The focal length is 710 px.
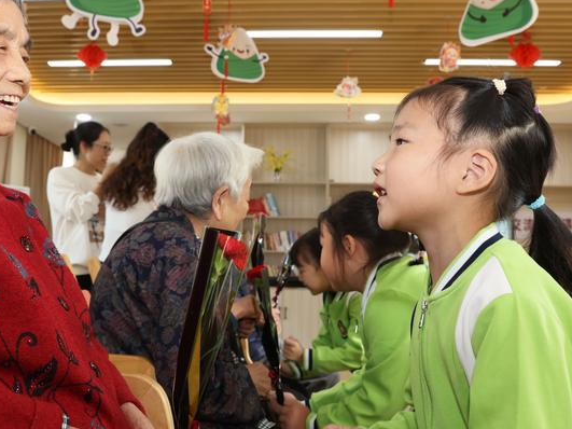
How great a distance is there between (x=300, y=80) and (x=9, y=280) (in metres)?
7.52

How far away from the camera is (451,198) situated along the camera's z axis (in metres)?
1.14

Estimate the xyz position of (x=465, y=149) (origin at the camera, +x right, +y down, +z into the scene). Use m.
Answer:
(0.28, -0.10, 1.14)

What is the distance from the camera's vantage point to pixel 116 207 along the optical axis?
3.38 meters

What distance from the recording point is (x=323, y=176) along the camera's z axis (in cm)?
965

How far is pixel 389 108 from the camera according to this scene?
29.3ft

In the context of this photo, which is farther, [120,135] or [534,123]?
[120,135]

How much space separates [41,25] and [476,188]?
593cm

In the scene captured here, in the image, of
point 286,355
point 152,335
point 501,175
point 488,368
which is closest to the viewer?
point 488,368

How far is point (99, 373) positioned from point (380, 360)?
2.89ft

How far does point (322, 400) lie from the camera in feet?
6.43

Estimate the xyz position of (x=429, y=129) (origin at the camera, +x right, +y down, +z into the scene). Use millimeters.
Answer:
(225, -134, 1155)

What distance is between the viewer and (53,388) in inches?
37.5

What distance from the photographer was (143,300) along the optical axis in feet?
5.36

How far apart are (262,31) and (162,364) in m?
5.28

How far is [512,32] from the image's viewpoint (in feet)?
14.2

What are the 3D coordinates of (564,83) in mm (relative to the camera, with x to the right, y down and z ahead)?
(3156, -1491, 8469)

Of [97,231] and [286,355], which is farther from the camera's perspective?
[97,231]

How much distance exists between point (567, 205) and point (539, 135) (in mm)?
9366

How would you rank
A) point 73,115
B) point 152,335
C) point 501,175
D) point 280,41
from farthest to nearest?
point 73,115
point 280,41
point 152,335
point 501,175

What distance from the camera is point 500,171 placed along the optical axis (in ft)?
3.74

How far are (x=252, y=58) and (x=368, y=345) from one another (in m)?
4.36

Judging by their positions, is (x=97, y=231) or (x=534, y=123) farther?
(x=97, y=231)
